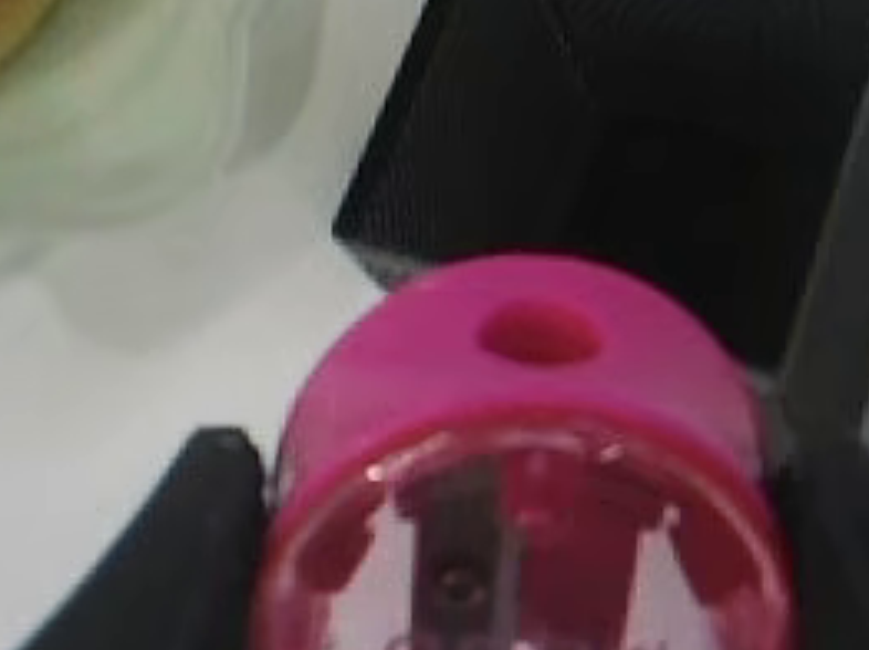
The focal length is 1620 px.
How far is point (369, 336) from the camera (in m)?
0.116
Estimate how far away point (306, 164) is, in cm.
37.8
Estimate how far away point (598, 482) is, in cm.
10.4
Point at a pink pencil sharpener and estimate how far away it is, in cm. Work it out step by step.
Position in the image: (525, 611)
Opposite edges: (275, 535), (785, 563)
Size in the image = sqrt((785 - 275)**2 + (563 - 535)**2) = 511 px
Physical size ~ 3.2 cm
Depth = focal length * physical size / size in the image = 1620 * 3.2 / 511 = 10.1 cm
